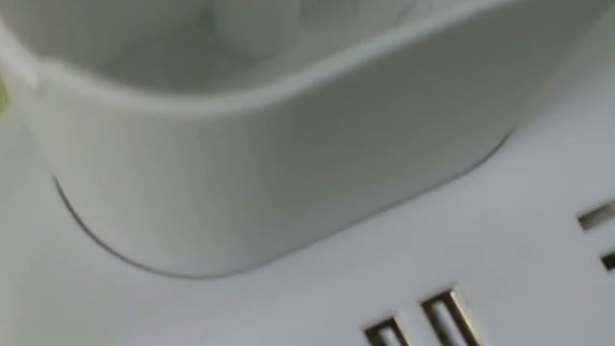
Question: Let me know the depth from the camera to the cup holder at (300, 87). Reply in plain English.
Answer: The distance from the camera to the cup holder at (300, 87) is 3.1 inches.

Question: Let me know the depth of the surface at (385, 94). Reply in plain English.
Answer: Measured from the camera, the surface at (385, 94) is 3.4 inches away.

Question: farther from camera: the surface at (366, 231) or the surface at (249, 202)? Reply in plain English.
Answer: Of the surface at (366, 231) and the surface at (249, 202), the camera is farther from the surface at (366, 231).

